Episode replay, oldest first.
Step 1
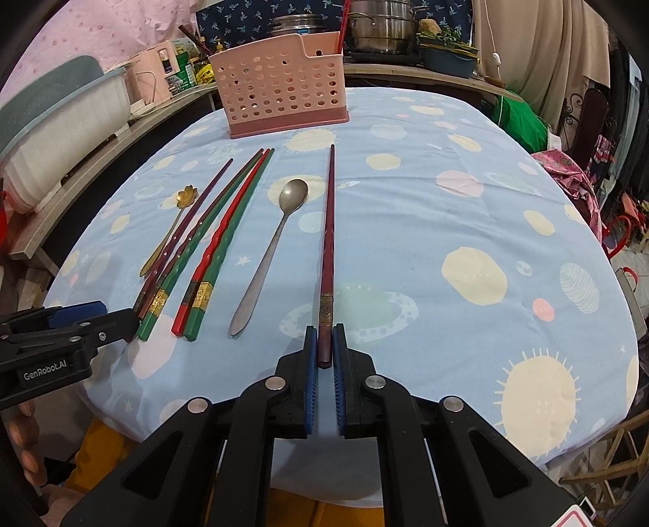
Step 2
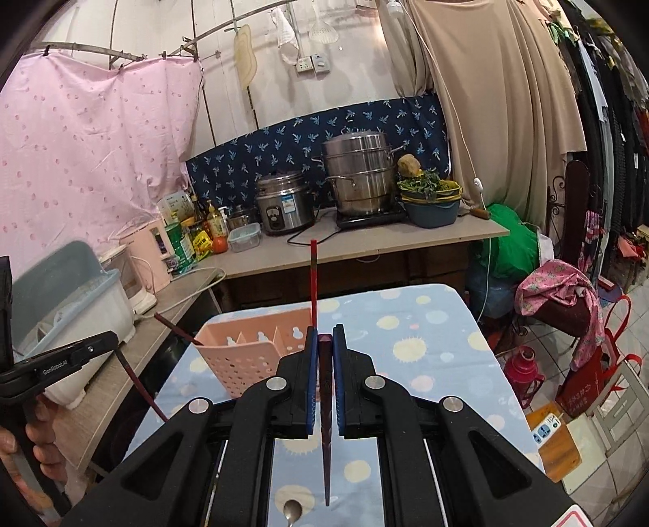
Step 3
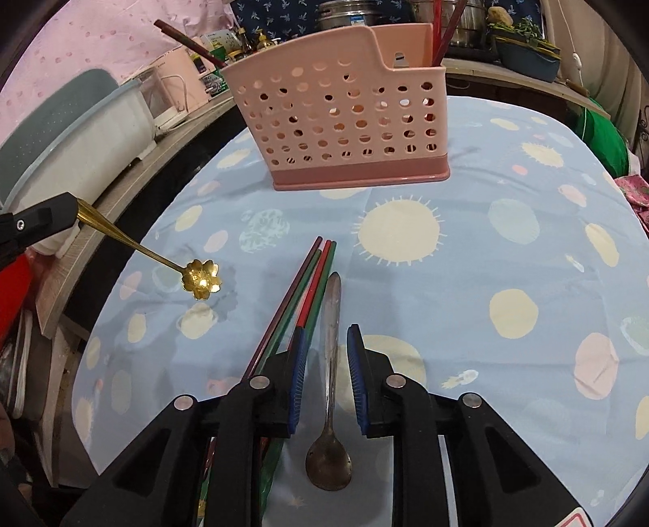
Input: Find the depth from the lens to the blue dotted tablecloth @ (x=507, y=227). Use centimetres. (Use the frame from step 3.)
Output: 15.4 centimetres
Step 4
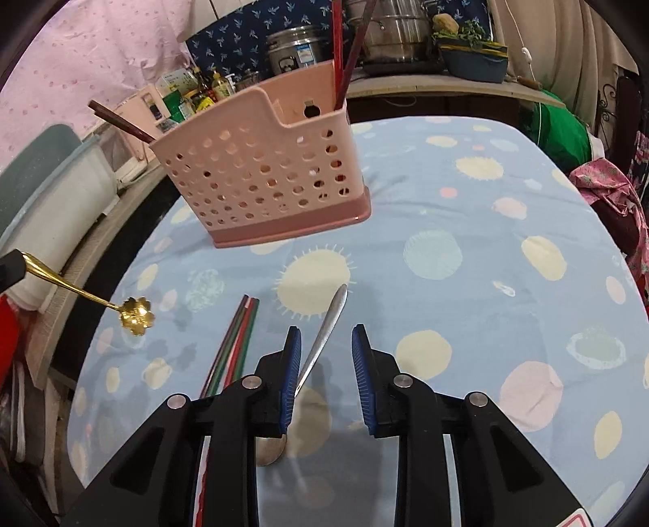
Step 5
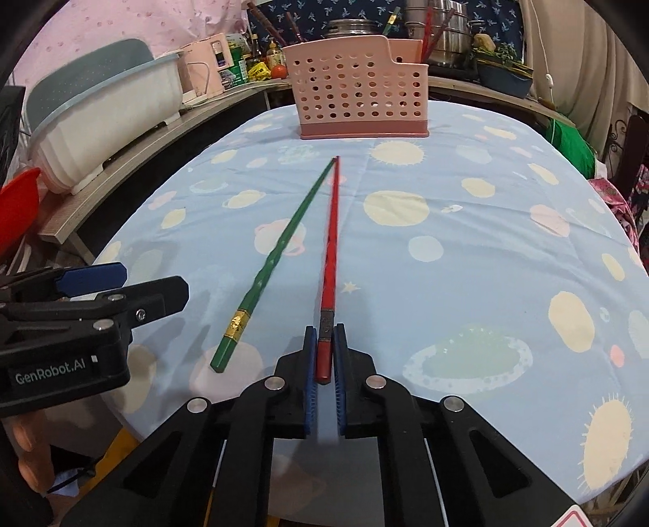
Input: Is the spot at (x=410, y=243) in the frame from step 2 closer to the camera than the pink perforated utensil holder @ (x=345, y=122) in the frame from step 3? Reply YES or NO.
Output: NO
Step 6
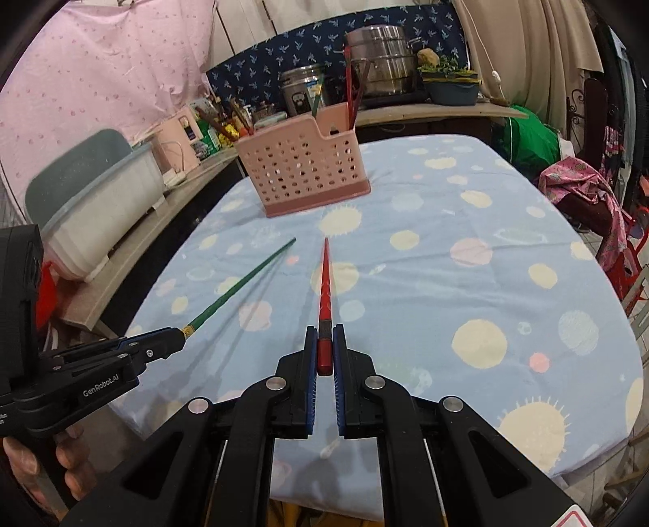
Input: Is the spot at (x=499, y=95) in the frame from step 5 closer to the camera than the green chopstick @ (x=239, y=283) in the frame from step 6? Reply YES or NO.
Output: NO
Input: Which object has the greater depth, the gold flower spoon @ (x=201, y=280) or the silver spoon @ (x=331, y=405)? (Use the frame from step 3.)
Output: the gold flower spoon
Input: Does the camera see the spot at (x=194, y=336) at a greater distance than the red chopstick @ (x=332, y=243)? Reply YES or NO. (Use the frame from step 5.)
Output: NO
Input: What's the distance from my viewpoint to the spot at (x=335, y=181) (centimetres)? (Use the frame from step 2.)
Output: 93.1 centimetres
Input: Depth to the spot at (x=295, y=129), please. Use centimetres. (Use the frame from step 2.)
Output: 111.5 centimetres
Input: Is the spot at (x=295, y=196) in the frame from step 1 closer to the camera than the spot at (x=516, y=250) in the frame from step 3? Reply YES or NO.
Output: NO
